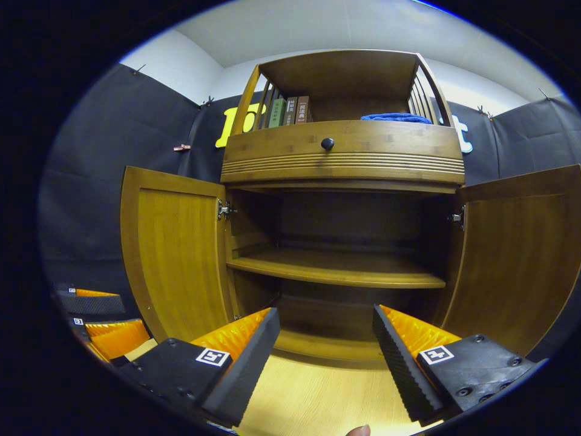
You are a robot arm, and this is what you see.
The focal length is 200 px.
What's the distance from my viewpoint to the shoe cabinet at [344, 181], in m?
Depth: 0.343 m.
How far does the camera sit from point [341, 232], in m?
0.705 m.
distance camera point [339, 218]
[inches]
The camera is 28.0 in from point [339, 218].
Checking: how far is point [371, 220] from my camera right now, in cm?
Somewhere near 67.0 cm.
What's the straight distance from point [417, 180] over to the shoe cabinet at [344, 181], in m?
Roughly 0.136 m in a straight line.
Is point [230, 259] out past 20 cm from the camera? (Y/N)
Y
